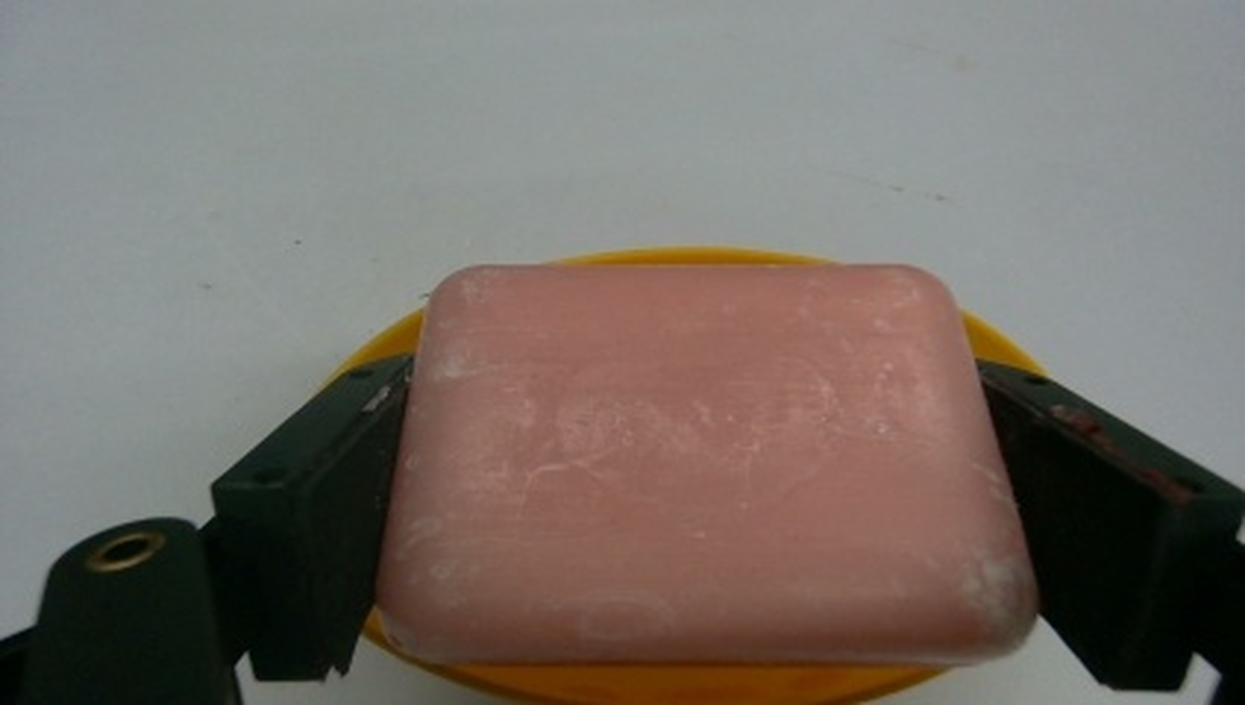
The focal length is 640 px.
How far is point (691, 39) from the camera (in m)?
0.236
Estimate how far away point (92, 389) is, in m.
0.162
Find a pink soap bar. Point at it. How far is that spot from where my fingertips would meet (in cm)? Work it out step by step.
Where the fingertips would meet: at (677, 395), depth: about 11.4 cm
Pink soap bar: at (703, 489), depth: about 7.3 cm
Ahead = object depth - fingertip depth = 7.3 - 11.4 = -4.1 cm
Right of the fingertips: about 0.0 cm
Down from the fingertips: about 0.8 cm
Total distance = sqrt(ahead^2 + right^2 + down^2) = sqrt((-4.1)^2 + 0.0^2 + 0.8^2) = 4.2 cm
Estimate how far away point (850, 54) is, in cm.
23.4
